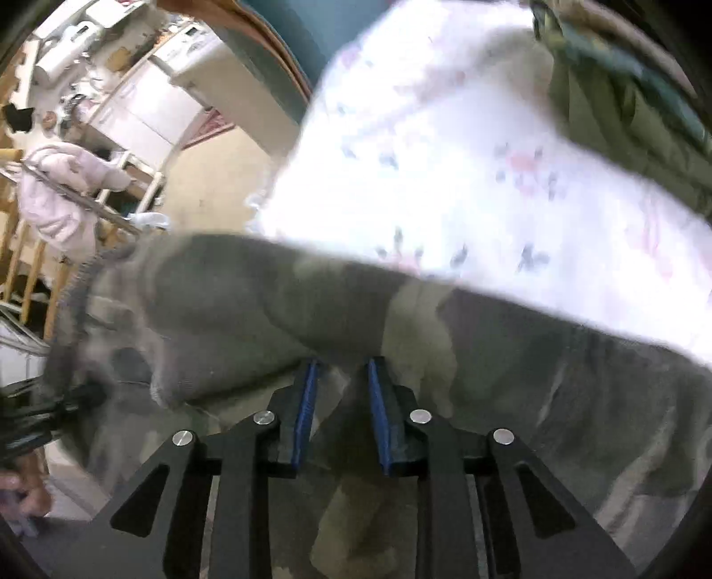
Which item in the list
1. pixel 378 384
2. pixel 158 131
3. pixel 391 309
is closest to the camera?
pixel 378 384

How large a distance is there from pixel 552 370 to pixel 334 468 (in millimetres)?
110

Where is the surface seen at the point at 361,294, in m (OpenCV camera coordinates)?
(0.007, -0.001, 0.122)

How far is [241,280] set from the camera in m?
0.134

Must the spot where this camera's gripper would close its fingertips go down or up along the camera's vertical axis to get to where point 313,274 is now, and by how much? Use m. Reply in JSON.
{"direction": "up", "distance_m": 0.047}

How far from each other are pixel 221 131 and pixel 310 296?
184.2 cm

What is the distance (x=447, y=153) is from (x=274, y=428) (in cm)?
17.2

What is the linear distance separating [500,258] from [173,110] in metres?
2.391

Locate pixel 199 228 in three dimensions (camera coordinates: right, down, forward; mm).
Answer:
(-677, -315, 1111)

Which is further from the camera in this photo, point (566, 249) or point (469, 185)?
point (469, 185)

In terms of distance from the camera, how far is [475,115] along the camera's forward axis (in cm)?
14.9

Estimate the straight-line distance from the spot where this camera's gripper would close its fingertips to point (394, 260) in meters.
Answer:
0.060

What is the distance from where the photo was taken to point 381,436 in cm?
7.5

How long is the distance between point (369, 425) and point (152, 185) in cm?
209.0

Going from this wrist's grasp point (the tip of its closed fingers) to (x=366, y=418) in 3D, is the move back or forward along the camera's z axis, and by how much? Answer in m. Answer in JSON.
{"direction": "back", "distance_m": 0.022}

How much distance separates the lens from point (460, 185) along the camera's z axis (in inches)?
5.51

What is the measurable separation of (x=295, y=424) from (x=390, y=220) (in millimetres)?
113

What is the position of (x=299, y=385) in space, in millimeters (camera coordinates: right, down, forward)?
(-17, 33, 97)

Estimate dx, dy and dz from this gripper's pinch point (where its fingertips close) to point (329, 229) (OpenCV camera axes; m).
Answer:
(-0.010, -0.075, 0.023)

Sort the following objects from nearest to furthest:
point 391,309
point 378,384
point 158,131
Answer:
point 378,384
point 391,309
point 158,131

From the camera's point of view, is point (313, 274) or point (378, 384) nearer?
point (378, 384)

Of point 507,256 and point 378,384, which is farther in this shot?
point 507,256

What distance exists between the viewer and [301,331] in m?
0.125

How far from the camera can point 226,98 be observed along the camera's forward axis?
45.0cm

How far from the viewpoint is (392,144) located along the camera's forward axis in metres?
0.160

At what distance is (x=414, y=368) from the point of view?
0.371ft

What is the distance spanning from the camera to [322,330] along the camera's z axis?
4.82 inches
